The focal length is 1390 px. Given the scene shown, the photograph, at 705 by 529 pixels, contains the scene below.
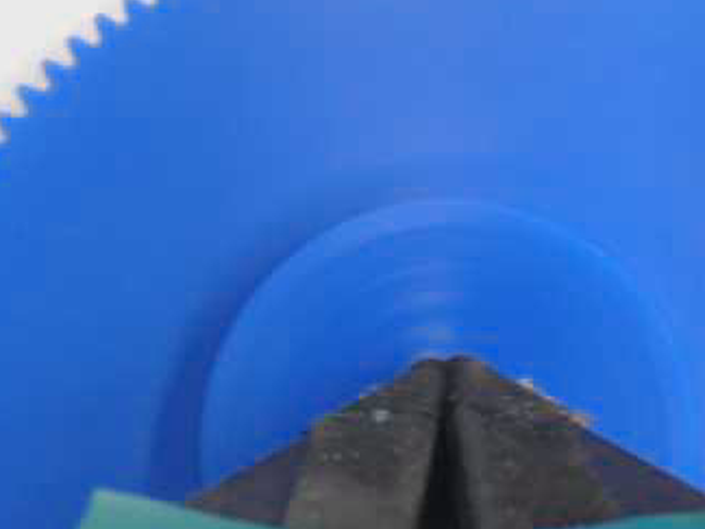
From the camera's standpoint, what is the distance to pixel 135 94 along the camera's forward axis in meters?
0.178

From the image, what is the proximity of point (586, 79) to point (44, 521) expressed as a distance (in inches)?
3.43

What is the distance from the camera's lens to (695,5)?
0.575 ft

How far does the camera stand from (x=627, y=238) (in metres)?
0.172

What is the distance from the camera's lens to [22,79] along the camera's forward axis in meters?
0.184

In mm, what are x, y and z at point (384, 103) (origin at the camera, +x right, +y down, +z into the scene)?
(4, -20, 176)

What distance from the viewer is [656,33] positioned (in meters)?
0.175

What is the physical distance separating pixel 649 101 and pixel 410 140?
0.030 metres

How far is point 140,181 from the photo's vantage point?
176 mm

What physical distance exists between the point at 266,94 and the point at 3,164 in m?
0.034

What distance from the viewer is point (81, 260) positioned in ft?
0.575

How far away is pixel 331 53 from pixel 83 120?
3.2 centimetres

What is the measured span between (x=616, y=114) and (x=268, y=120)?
4.4 centimetres

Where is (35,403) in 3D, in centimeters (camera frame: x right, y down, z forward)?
(-3.9, 1.7, 17.3)

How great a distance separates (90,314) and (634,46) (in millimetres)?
76

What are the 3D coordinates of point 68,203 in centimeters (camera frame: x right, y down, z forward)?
(-3.6, -0.8, 17.6)

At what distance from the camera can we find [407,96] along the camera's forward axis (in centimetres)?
17.6

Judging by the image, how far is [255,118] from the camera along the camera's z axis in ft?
0.579
